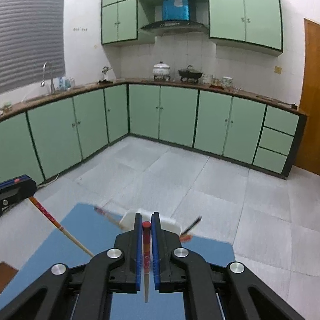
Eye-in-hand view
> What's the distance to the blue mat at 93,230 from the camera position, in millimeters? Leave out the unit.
541
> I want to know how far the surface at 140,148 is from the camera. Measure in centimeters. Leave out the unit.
223.6
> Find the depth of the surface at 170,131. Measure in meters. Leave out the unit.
2.244
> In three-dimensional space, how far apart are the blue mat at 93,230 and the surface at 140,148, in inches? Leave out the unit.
68.4
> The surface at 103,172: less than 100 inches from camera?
yep
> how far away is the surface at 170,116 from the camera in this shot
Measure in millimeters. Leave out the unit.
2147
